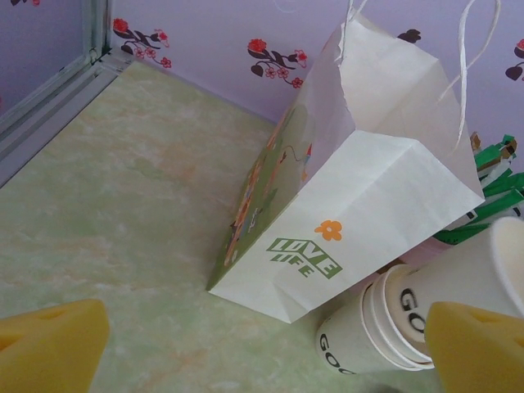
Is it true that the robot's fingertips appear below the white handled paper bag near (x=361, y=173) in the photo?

Yes.

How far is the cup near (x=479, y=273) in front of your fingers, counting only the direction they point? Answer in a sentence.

It's 3.3 in.

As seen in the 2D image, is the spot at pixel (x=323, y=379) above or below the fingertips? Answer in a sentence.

In the 2D image, the spot at pixel (x=323, y=379) is below the fingertips.

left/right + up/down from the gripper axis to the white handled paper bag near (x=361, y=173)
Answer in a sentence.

It's 2.6 in to the right and 0.9 in down in the gripper's frame.

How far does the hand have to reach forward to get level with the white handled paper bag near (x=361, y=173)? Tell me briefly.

5.3 in or so.

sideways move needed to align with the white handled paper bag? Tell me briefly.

Just about 2.6 in to the right.

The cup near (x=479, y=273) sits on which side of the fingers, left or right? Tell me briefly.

Right.

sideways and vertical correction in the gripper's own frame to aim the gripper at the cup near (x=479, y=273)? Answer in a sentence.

The alignment correction needed for the cup near (x=479, y=273) in the gripper frame is 5.3 in to the right and 2.7 in down.

